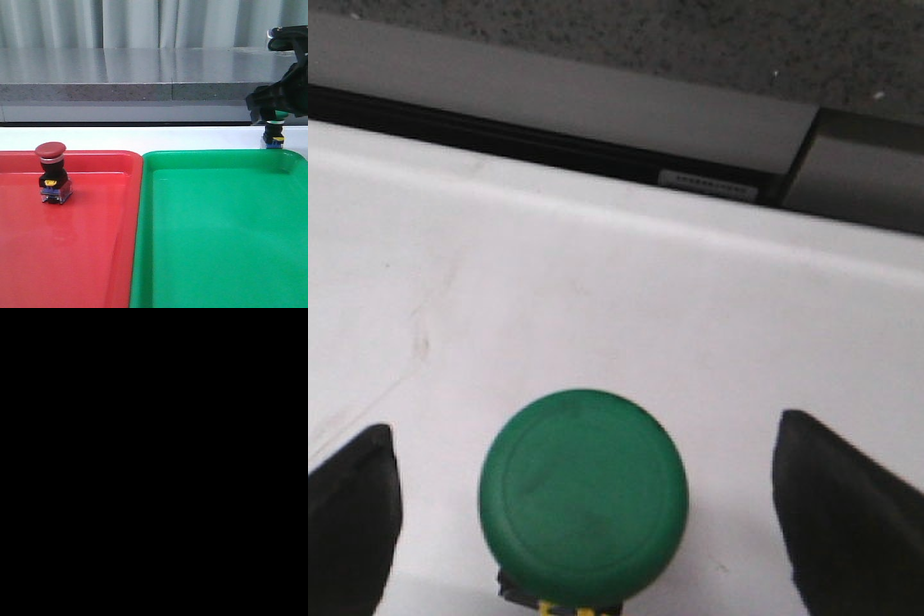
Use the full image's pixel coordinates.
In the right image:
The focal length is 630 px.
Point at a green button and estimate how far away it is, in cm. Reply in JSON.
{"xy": [583, 491], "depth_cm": 11.4}
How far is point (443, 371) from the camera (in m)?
0.207
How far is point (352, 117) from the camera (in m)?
0.264
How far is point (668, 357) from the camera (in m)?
0.212
